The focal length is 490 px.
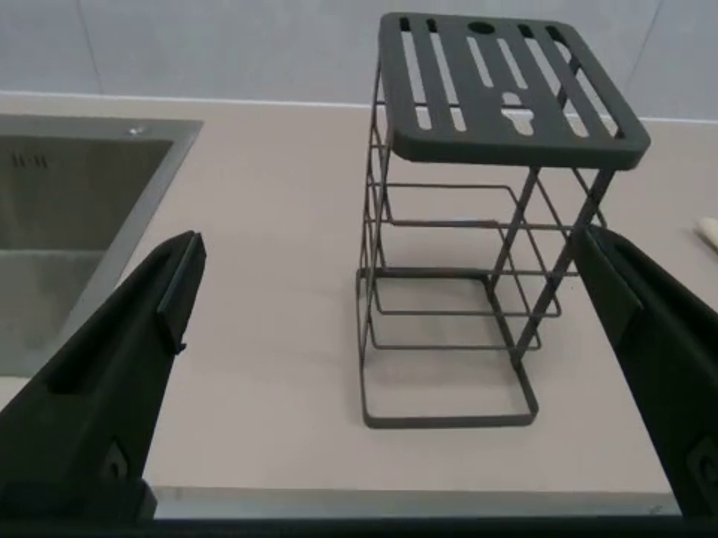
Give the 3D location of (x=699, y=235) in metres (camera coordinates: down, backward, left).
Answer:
(-0.034, -0.501, -0.347)

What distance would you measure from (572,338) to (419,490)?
0.180 metres

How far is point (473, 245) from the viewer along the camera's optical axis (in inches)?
18.17

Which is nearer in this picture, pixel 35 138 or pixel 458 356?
pixel 458 356

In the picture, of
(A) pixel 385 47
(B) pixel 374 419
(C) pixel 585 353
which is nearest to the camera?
(A) pixel 385 47

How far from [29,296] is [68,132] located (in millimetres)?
209

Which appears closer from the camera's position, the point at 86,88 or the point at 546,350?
the point at 546,350

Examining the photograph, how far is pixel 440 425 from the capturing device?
313 millimetres

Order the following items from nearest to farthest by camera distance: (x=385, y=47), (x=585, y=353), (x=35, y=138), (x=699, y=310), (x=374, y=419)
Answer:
(x=699, y=310) → (x=385, y=47) → (x=374, y=419) → (x=585, y=353) → (x=35, y=138)

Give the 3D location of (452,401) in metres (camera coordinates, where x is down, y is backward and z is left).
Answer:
(0.090, -0.329, -0.062)

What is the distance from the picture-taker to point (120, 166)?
0.596 metres

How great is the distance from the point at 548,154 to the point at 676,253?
14.32 inches

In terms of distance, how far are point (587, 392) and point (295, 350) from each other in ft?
0.686

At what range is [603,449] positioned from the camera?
0.309 metres

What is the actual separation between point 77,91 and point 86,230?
202 mm

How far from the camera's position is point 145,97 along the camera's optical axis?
2.241 feet

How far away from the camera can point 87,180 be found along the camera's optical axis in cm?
60.4

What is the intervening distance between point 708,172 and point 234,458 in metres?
0.646

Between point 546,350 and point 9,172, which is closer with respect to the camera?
point 546,350

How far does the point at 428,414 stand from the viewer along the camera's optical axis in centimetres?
32.0

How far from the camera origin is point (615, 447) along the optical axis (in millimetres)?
311

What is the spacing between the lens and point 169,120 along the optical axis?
630mm

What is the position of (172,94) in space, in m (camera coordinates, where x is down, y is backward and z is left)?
(-0.243, -0.683, 0.262)
